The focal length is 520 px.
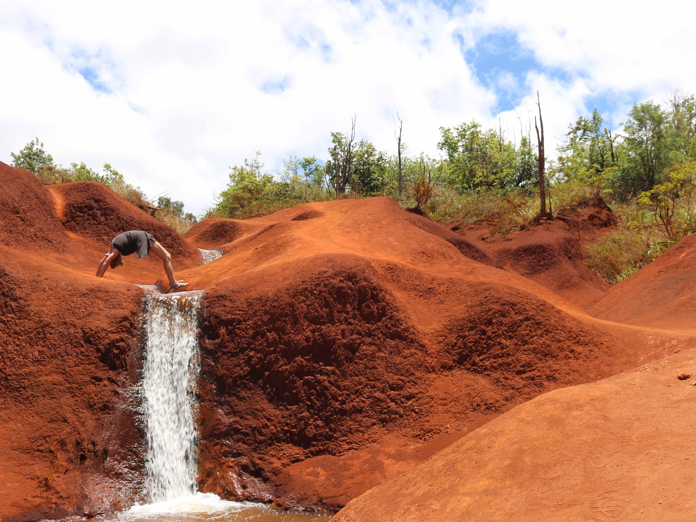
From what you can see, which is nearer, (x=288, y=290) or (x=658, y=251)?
(x=288, y=290)

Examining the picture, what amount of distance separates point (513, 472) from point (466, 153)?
1142 inches

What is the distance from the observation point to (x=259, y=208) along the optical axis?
23775 mm

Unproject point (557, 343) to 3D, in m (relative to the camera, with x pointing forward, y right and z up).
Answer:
(6.66, 2.71, -1.06)

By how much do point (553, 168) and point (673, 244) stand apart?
56.3 ft

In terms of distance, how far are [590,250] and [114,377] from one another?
15633 mm

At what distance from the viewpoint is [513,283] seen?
962 centimetres

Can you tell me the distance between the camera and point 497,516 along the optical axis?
294cm

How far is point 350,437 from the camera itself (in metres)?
6.18

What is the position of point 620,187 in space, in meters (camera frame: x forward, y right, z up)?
(27.42, 14.49, 3.92)

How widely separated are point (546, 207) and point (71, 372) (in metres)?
17.3

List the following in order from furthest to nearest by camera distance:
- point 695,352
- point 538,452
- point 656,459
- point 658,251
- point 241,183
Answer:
point 241,183
point 658,251
point 695,352
point 538,452
point 656,459

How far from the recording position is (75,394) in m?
6.00

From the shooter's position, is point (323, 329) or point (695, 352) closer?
point (695, 352)

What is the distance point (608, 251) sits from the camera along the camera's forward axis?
1651cm

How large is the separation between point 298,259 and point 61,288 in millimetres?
3144

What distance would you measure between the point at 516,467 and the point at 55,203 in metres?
11.1

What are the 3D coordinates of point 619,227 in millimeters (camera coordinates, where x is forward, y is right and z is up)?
(18683, 9838, 1203)

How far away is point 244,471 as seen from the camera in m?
5.95

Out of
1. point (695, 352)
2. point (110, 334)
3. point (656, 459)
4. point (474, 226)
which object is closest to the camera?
point (656, 459)

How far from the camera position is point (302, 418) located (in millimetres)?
6264

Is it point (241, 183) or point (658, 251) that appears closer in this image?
point (658, 251)

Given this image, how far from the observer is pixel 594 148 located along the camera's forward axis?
30744 mm
